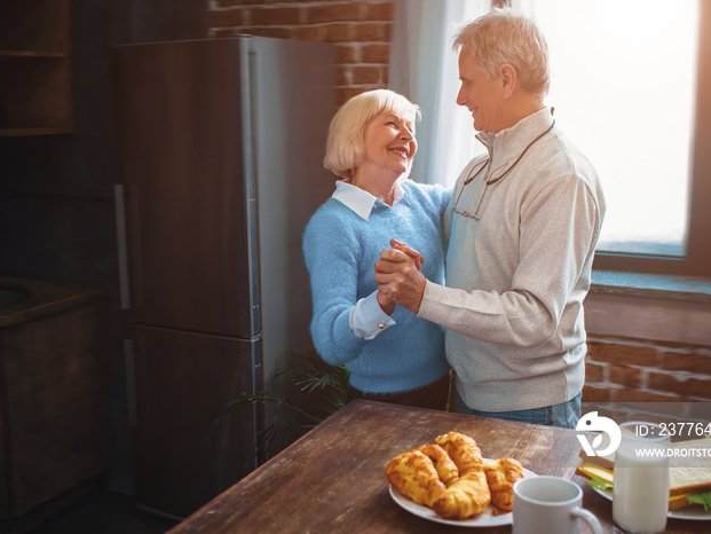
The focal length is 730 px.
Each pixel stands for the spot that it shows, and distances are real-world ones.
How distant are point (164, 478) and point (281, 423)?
54 cm

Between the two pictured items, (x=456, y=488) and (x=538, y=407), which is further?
(x=538, y=407)

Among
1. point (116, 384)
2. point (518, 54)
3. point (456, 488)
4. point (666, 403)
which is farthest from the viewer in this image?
point (116, 384)

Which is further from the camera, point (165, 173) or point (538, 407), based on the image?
point (165, 173)

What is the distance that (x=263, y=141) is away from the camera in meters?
2.38

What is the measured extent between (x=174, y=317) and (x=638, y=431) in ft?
6.09

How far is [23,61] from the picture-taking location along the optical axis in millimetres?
2987

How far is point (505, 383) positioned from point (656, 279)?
48.4 inches

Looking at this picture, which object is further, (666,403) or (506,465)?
(666,403)

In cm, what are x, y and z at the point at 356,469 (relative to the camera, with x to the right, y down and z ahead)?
(0, 35, 126)

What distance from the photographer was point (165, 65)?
2433 mm

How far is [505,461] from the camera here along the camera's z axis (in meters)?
1.14

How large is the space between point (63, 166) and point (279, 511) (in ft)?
7.67

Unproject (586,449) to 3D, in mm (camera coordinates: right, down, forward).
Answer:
(387, 305, 1212)

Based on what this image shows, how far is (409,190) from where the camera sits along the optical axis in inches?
78.0

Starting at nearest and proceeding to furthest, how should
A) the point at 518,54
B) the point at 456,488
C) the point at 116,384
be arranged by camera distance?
1. the point at 456,488
2. the point at 518,54
3. the point at 116,384

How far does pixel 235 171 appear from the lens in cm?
236

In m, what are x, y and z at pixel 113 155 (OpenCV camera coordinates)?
(-0.95, -0.44, 2.90)

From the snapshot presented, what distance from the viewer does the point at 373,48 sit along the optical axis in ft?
8.82

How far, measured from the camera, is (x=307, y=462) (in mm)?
1291

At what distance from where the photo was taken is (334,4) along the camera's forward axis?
2745 millimetres

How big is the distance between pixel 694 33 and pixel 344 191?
1.46m

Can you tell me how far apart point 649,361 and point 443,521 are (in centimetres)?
164
